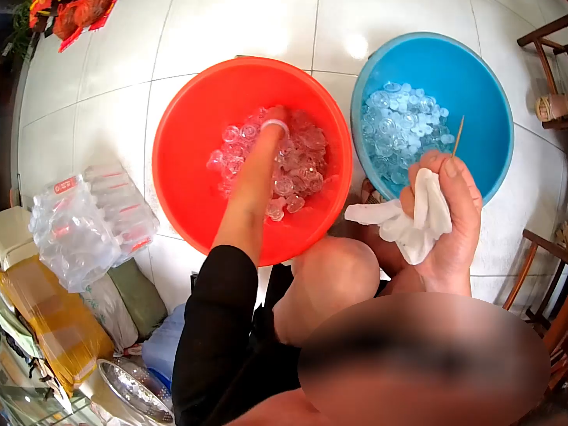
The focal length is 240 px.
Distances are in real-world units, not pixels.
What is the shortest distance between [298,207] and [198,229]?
0.251m

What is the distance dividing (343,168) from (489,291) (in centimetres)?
85.8

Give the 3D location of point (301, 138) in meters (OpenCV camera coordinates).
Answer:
(0.041, -0.177, 0.550)

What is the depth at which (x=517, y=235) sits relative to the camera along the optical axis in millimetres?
579

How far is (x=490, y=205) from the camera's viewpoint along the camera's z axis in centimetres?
59.3

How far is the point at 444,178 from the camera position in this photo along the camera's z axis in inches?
5.17

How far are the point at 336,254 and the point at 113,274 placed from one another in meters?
0.862

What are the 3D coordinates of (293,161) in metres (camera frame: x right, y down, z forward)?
(0.023, -0.125, 0.568)

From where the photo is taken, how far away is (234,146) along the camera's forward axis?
0.607 m

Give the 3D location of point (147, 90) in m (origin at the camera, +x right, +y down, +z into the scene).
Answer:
(-0.505, -0.447, 0.685)

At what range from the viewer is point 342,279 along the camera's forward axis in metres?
0.289

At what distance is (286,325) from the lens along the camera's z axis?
0.358 m

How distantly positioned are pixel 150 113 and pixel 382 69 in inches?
30.19

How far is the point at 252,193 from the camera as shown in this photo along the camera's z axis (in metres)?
0.363

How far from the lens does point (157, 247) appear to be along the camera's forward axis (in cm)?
84.4

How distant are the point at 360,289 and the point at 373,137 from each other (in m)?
0.412

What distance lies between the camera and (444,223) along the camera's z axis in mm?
134

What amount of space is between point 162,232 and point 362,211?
797 millimetres
